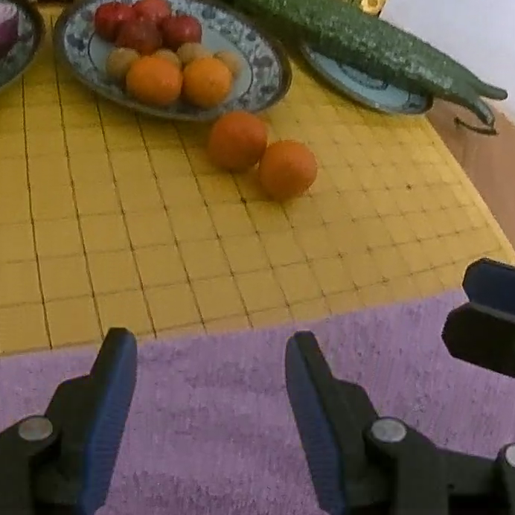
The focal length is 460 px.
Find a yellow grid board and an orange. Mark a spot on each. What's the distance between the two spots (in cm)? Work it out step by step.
Yellow grid board: pixel (79, 216), depth: about 23.0 cm
Orange: pixel (236, 145), depth: about 25.7 cm
Gap across the image: about 9.2 cm
Depth gap = 25.7 - 23.0 = 2.7 cm
Distance = sqrt(gap across the image^2 + depth gap^2) = sqrt(9.2^2 + 2.7^2) = 9.6 cm
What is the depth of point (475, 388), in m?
0.22
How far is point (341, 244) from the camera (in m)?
0.27
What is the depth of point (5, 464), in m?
0.07
